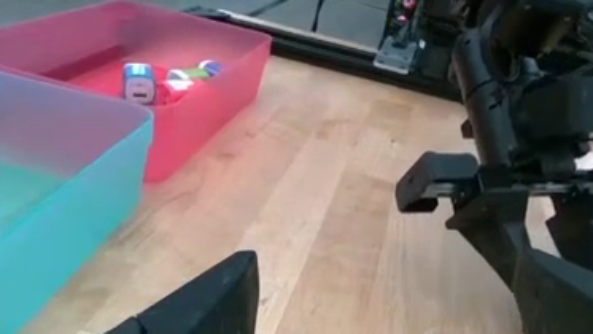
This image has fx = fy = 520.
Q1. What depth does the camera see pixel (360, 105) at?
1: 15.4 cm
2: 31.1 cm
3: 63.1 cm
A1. 3

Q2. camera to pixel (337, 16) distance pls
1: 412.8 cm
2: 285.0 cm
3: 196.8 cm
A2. 1

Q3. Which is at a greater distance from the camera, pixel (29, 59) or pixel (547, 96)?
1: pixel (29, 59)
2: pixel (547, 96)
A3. 1

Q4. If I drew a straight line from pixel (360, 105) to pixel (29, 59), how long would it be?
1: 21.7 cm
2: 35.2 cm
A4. 2

